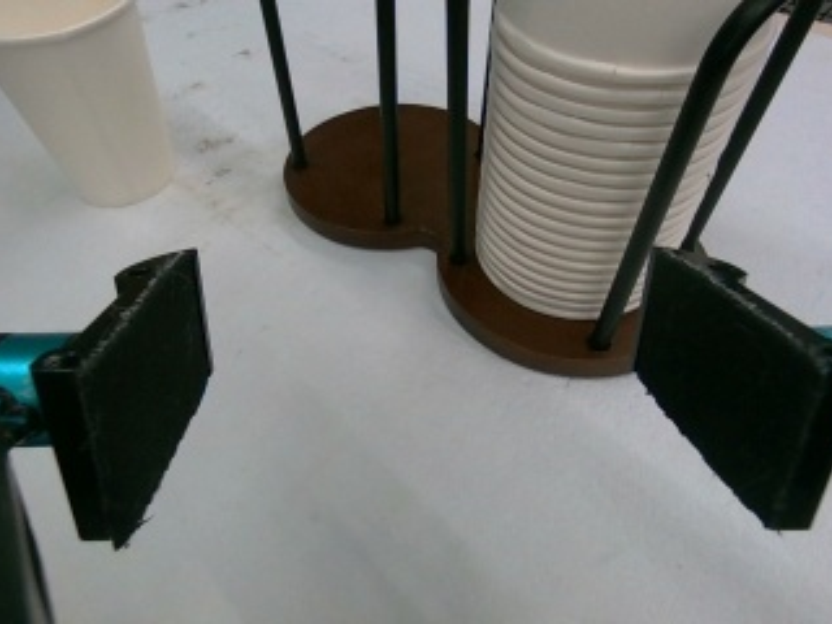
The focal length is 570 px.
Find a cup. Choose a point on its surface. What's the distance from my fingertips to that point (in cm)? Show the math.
Where the fingertips would meet: pixel (421, 344), depth: about 11.2 cm
Cup: pixel (61, 48), depth: about 22.2 cm
Forward = object depth - fingertip depth = 22.2 - 11.2 = 11.0 cm
Right of the fingertips: about -13.4 cm
Down from the fingertips: about -11.1 cm
Straight-line distance = sqrt(forward^2 + right^2 + down^2) = sqrt(11.0^2 + (-13.4)^2 + (-11.1)^2) = 20.6 cm
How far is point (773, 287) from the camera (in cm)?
22.4
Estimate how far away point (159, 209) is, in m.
0.288
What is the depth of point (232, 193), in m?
0.292
